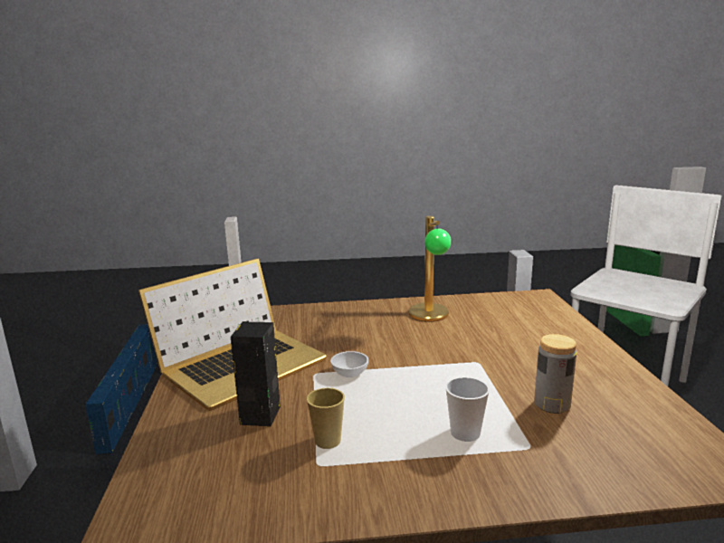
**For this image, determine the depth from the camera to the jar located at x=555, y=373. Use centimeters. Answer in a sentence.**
The range from the camera to the jar located at x=555, y=373 is 113 centimeters.

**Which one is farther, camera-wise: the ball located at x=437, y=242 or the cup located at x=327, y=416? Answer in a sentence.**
Between the ball located at x=437, y=242 and the cup located at x=327, y=416, the greater distance from the camera belongs to the ball.

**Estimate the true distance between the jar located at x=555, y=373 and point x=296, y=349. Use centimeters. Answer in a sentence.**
The straight-line distance between the jar located at x=555, y=373 and point x=296, y=349 is 64 centimeters.

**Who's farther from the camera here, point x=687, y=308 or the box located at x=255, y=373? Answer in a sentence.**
Looking at point x=687, y=308 and the box located at x=255, y=373, the one further back is point x=687, y=308.

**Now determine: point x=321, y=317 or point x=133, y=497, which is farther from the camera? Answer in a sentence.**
From the camera's viewpoint, the farther of point x=321, y=317 and point x=133, y=497 is point x=321, y=317.

